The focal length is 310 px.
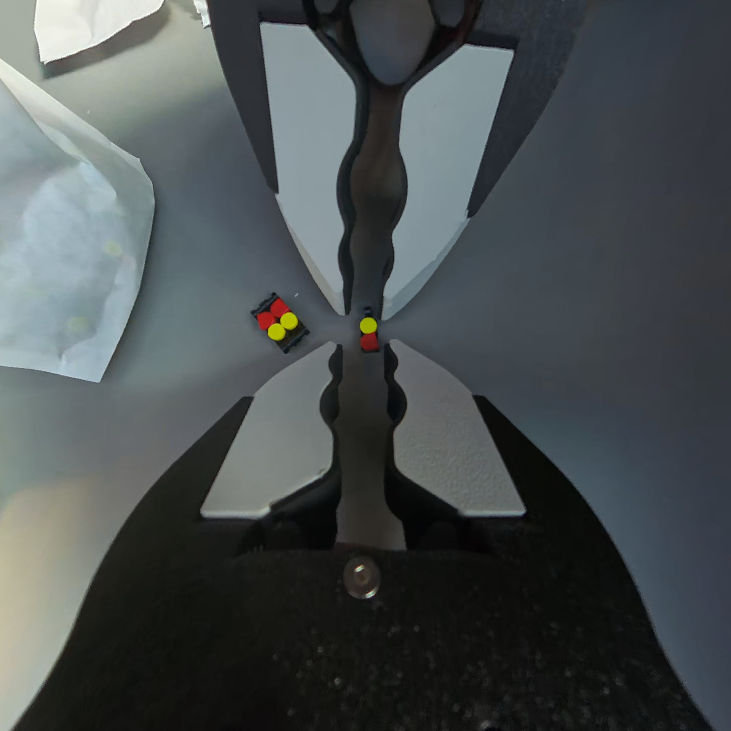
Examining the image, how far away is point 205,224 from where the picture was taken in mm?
174

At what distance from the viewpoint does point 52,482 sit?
156 millimetres

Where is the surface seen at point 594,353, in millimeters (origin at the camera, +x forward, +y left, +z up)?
(138, -103, 5)

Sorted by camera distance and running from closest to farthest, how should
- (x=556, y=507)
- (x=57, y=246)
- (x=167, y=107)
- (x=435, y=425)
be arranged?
(x=556, y=507), (x=435, y=425), (x=57, y=246), (x=167, y=107)

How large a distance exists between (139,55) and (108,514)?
284 millimetres

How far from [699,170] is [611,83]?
0.064 m

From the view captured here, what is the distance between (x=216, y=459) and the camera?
0.074 m

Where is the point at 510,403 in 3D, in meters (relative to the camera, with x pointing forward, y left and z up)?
(0.139, -0.066, -0.017)

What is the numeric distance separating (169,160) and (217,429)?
0.626 feet

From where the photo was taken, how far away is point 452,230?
0.108 meters

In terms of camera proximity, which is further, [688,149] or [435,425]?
[688,149]

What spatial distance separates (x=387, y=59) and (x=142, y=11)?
0.208m

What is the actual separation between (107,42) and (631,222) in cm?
34.4

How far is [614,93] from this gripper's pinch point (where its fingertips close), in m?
0.186

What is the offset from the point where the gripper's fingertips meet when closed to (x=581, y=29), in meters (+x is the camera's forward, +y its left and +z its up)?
(0.024, -0.119, 0.175)

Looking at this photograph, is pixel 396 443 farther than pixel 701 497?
No

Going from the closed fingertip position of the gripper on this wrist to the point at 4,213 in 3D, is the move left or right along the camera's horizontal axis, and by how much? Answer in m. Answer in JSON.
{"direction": "left", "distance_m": 0.141}

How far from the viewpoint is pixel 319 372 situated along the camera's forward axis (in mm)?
105

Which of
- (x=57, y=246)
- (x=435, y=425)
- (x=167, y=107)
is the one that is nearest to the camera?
(x=435, y=425)

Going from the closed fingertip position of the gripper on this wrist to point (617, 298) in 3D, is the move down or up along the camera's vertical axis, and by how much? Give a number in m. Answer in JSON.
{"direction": "up", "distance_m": 0.022}

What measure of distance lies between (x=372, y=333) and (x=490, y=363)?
0.187 feet

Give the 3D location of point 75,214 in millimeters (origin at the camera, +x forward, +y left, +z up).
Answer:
(137, 130, 67)

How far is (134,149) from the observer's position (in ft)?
0.622

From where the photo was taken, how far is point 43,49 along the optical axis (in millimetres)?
198

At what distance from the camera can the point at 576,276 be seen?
0.145 m

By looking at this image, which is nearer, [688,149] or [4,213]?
[4,213]

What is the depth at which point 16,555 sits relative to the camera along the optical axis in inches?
5.95
